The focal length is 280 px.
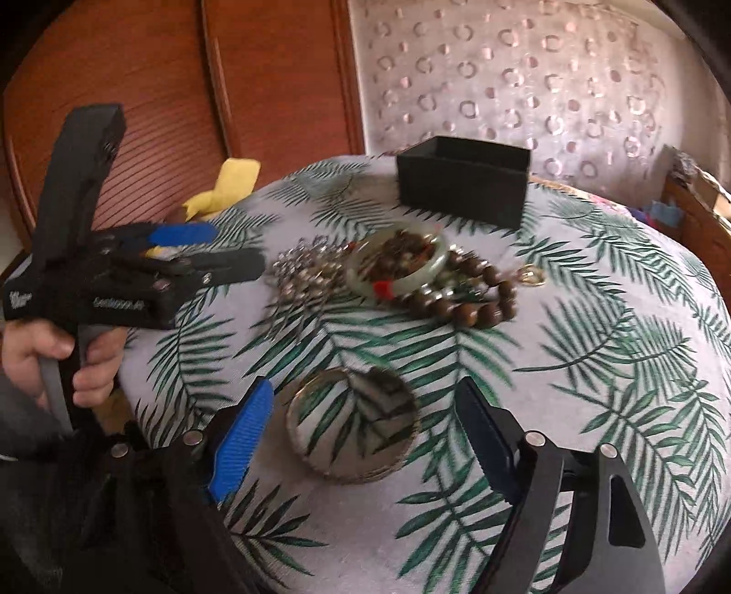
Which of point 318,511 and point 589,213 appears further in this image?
point 589,213

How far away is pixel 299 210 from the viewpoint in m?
0.308

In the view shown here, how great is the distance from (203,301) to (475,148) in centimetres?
34.6

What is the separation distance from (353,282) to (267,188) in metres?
0.313

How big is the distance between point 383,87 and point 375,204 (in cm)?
221.4

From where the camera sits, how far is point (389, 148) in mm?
2117

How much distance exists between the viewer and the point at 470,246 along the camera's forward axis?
216mm

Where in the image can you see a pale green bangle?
(396,265)

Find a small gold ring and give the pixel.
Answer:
(530, 275)

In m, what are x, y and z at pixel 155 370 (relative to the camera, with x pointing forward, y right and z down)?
(0.158, -0.150, 0.045)

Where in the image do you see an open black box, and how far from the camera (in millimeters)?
[464, 181], 223 millimeters

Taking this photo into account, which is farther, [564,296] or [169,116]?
[169,116]

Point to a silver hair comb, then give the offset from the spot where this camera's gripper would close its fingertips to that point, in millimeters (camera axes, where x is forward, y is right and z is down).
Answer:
(304, 270), offset (78, -46, -65)

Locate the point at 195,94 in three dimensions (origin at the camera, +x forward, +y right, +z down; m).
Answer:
(0.577, -0.537, -0.680)

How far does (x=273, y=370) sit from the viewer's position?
0.498 ft

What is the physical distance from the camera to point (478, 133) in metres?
1.658

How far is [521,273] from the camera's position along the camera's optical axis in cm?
17.8

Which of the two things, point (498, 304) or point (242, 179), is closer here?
point (498, 304)

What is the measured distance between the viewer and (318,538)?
86 mm

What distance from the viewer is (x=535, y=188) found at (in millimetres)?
303

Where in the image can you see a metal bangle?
[352,423]

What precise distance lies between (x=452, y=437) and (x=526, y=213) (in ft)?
0.823
